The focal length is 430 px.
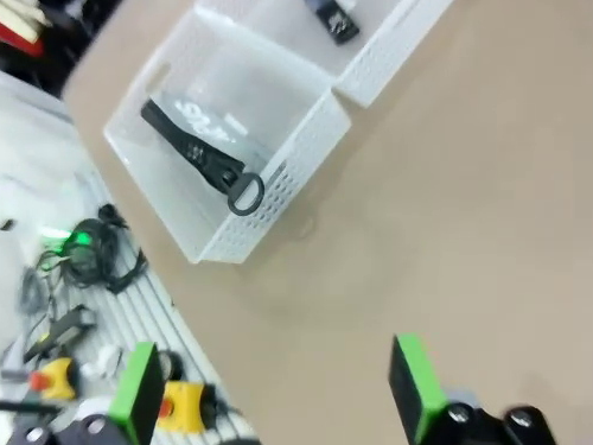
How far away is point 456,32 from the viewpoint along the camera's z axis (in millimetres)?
399

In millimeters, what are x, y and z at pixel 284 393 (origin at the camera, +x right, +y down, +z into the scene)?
(-11, 168, 402)

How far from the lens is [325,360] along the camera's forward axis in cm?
38.9

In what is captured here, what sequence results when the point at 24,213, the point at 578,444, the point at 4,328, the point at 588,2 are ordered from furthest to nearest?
the point at 4,328, the point at 24,213, the point at 588,2, the point at 578,444

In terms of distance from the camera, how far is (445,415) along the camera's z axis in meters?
0.10

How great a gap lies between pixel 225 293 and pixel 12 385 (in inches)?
37.40

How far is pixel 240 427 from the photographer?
561mm

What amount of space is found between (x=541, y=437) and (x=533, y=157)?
31.2cm

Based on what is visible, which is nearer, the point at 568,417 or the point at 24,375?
the point at 568,417

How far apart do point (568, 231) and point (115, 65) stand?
2.575 feet

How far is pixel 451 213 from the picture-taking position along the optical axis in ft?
1.19

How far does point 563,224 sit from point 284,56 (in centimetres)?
30.9

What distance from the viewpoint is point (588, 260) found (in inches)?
11.44

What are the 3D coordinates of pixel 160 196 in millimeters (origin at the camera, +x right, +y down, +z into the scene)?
(-157, -31, 483)

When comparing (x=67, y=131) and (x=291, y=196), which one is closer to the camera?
(x=291, y=196)

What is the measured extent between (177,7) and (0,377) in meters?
1.00

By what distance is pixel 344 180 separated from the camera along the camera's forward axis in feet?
1.41

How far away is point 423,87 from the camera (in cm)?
40.6

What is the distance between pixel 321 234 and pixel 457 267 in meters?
0.14

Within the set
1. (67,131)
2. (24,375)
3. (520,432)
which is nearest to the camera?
(520,432)

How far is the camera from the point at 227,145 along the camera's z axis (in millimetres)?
479

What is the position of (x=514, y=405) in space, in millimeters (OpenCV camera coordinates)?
(175, 143, 292)

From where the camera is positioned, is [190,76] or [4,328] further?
[4,328]
